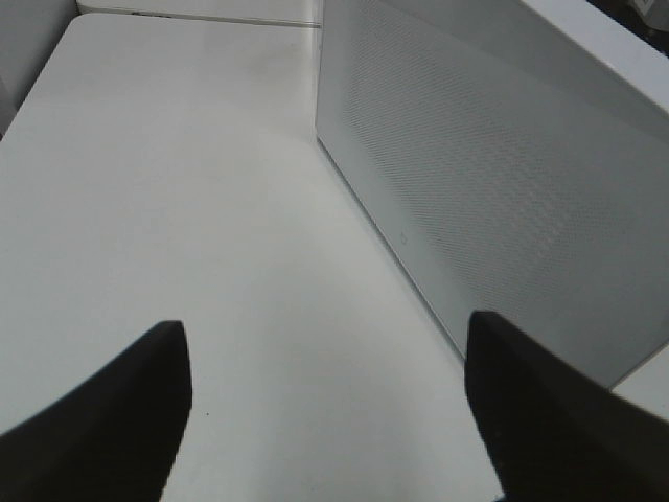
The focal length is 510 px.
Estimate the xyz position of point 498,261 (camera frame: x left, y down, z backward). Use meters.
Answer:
(-0.101, 0.021, -0.317)

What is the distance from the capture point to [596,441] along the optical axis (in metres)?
0.070

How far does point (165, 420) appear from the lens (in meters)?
0.104

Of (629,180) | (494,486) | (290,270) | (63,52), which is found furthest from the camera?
(63,52)

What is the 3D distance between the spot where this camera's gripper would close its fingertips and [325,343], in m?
0.290

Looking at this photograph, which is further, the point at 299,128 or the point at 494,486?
the point at 299,128

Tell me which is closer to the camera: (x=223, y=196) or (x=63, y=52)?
(x=223, y=196)

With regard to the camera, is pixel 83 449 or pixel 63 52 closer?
pixel 83 449

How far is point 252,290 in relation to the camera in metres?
0.432

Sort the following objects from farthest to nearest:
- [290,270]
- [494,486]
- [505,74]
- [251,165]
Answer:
[251,165]
[290,270]
[494,486]
[505,74]

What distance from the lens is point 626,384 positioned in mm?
403

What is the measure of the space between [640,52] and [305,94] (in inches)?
17.20

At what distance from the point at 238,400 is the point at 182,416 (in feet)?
0.892

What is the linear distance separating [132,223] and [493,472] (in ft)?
1.171

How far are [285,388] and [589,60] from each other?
0.286m

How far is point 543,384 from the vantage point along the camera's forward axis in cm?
8.6

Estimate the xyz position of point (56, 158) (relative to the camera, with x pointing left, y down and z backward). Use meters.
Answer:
(0.274, -0.069, -0.517)

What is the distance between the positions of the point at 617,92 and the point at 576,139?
0.099ft

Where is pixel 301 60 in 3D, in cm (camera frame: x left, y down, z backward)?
(4.0, -21.4, -66.1)

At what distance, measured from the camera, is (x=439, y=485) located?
0.344m

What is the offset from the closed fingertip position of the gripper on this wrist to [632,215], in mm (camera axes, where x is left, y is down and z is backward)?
(-126, -37, -98)

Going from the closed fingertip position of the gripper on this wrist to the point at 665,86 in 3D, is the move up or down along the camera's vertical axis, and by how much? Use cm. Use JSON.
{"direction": "up", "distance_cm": 8.7}

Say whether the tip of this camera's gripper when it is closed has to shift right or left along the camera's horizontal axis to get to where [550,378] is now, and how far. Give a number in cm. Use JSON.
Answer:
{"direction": "right", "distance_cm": 3.7}

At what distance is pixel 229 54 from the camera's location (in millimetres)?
658

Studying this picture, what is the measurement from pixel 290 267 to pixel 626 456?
0.393 m

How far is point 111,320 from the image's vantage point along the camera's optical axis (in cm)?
40.5

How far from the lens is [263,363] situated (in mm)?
391
